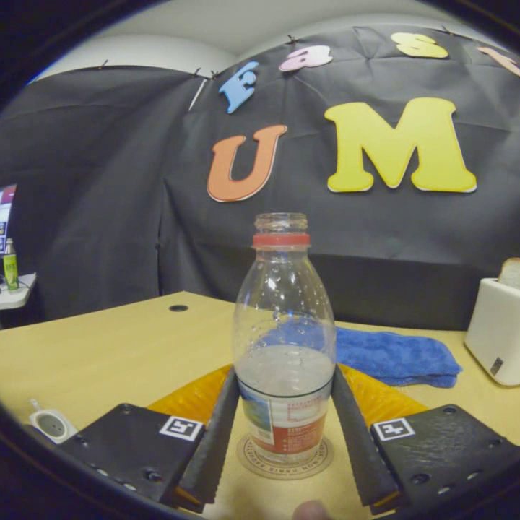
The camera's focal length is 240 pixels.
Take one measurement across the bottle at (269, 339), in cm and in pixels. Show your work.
True size ≈ 5.2 cm
Opposite edges: (233, 340), (334, 338)
Size in pixels = √((334 − 233)² + (340 − 338)²) = 101 px
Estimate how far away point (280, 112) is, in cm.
59.8
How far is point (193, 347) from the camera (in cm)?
40.2
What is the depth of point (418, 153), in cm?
43.5
